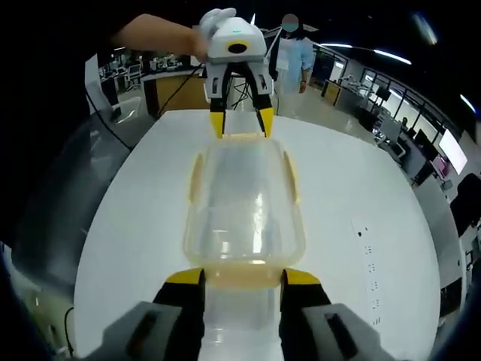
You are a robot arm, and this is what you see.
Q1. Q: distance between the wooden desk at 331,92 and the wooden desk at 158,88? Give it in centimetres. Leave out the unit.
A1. 466.0

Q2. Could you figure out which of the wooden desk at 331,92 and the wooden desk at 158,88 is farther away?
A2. wooden desk at 331,92

